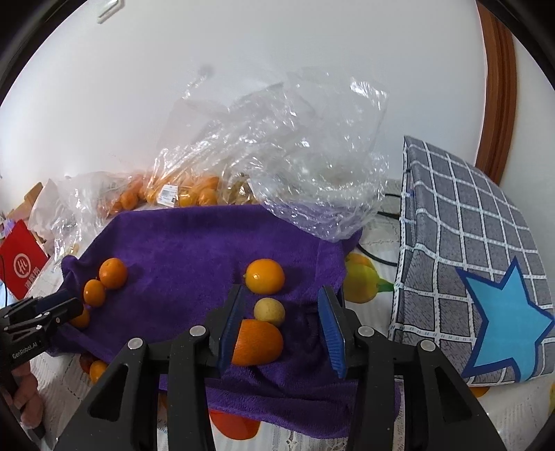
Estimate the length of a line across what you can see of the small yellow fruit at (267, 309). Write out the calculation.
True size ≈ 2.5 cm
Edges: (254, 305), (285, 315)
Size in pixels = √((285 − 254)² + (315 − 305)²) = 33 px
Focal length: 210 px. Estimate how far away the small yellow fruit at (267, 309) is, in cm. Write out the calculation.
Distance from the camera = focal length × true size / size in pixels = 210 × 2.5 / 33 = 15.9 cm
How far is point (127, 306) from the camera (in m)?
0.18
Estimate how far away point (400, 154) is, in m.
0.35
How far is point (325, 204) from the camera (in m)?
0.23
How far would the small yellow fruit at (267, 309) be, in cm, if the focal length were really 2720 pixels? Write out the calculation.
Distance from the camera = focal length × true size / size in pixels = 2720 × 2.5 / 33 = 206.1 cm
